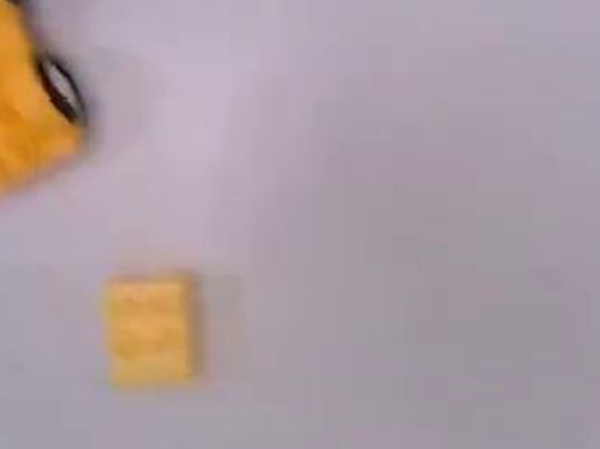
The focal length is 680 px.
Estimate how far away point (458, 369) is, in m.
0.280
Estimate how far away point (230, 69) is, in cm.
26.3
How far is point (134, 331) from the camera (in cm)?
25.9
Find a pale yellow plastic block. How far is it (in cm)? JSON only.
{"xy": [150, 311], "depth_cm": 25.8}
